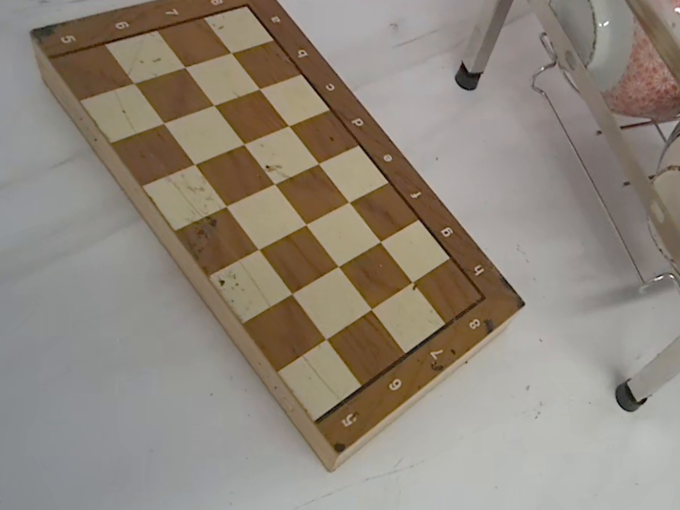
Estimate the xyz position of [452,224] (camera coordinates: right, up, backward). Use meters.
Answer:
(0.061, 0.015, -0.335)

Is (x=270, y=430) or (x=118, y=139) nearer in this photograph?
(x=270, y=430)

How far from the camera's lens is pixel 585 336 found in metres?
0.349

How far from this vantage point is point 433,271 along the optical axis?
0.320m

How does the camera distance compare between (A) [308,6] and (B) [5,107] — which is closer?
(B) [5,107]

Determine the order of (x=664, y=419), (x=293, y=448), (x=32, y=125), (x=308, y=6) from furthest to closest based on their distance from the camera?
(x=308, y=6) > (x=32, y=125) > (x=664, y=419) > (x=293, y=448)

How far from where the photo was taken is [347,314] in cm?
30.2

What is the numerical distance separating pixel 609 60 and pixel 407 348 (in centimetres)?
17.9

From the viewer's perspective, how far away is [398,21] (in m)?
0.452

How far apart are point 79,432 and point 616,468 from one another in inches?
9.90

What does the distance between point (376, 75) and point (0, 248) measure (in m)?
0.220

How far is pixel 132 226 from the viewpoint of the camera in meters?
0.344

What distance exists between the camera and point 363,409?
0.281 m

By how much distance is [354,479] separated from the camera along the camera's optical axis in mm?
296

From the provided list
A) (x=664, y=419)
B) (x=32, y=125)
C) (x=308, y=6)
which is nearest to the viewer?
(x=664, y=419)

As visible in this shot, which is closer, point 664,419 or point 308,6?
point 664,419

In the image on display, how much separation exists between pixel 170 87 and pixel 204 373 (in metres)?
0.134

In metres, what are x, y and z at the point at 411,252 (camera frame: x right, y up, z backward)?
(0.038, 0.001, -0.323)

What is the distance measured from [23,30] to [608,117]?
310mm

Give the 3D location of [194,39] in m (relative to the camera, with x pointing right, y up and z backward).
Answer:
(-0.069, 0.104, -0.369)

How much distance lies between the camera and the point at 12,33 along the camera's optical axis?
1.284ft

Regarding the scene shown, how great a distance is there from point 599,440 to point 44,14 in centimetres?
36.9

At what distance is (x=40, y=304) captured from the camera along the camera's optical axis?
0.320m
